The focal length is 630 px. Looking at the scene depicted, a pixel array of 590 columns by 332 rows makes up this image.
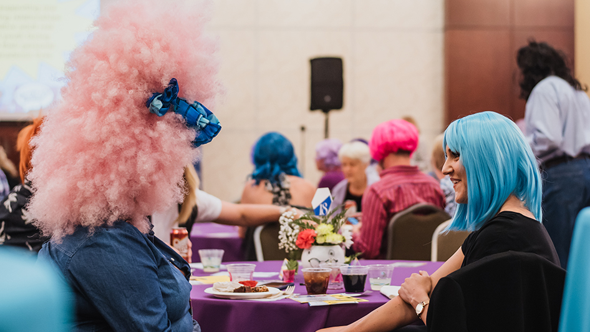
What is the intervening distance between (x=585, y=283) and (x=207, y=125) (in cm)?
95

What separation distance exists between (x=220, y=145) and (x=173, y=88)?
7053 mm

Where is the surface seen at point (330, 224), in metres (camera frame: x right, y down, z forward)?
(0.14, 0.23, 2.43)

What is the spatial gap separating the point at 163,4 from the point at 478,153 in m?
1.00

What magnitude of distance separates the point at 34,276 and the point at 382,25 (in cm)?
840

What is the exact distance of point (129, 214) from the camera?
1.51 metres

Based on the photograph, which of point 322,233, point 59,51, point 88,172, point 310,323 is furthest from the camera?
point 59,51

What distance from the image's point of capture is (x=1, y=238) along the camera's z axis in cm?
273

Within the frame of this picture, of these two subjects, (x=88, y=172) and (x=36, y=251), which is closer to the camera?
(x=88, y=172)

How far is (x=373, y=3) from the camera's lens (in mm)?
8630

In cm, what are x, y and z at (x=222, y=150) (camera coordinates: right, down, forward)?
(-97, -20, 851)

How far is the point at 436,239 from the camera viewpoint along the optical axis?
313 cm

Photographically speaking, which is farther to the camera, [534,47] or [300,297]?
[534,47]

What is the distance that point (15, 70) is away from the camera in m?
7.81

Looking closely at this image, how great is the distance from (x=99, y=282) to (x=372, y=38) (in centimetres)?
769

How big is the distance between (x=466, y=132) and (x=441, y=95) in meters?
6.93

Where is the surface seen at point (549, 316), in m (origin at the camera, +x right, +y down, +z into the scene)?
(0.61, 0.36, 1.48)

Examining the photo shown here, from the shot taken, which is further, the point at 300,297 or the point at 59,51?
the point at 59,51

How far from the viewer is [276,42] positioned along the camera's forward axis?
8.56 m

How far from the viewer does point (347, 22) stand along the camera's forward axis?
8618mm

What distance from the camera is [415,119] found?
862 cm

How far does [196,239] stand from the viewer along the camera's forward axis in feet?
13.6

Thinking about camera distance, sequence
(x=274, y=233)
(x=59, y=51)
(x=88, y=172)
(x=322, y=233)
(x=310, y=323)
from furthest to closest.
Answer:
(x=59, y=51) > (x=274, y=233) > (x=322, y=233) > (x=310, y=323) > (x=88, y=172)
